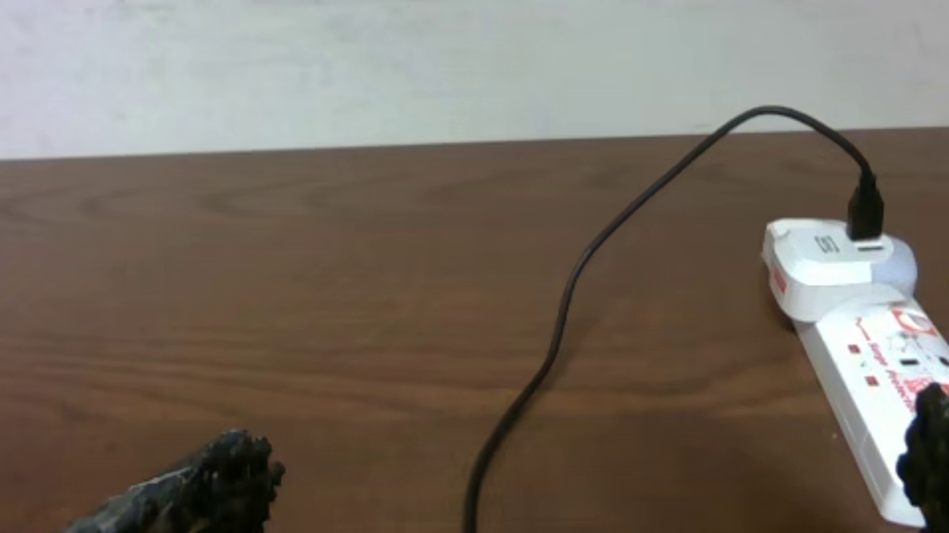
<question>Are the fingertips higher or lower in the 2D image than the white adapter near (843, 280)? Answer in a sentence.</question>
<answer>The fingertips are lower in the 2D image.</answer>
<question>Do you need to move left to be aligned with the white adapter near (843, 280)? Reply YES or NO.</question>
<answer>NO</answer>
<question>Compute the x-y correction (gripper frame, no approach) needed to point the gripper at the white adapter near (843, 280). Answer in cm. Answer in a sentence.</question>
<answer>Move the gripper 14.0 cm to the right and 8.4 cm down.</answer>
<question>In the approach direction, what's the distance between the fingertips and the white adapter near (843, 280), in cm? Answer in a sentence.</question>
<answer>For the fingertips to be even with the white adapter near (843, 280), the arm must advance 21.4 cm.</answer>
